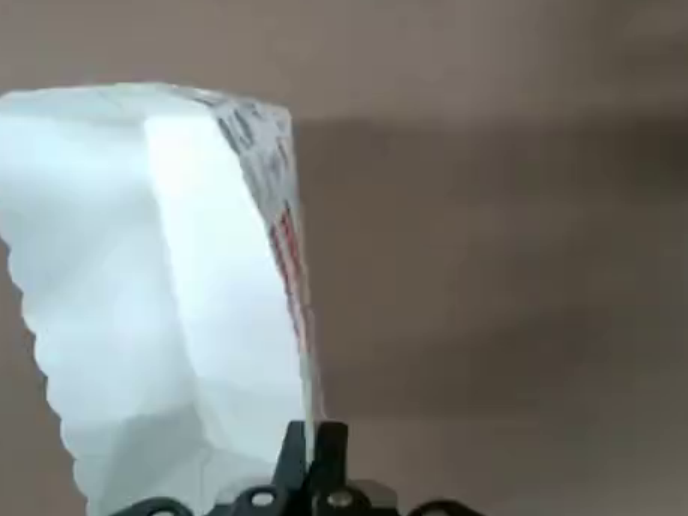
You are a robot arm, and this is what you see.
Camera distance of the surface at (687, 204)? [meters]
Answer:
About 0.232 meters.
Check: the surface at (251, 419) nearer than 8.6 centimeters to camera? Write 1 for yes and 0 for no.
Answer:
0
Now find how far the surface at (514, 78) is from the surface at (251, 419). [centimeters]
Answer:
About 16.0 centimeters.
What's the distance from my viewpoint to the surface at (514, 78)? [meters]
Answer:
About 0.218 meters.
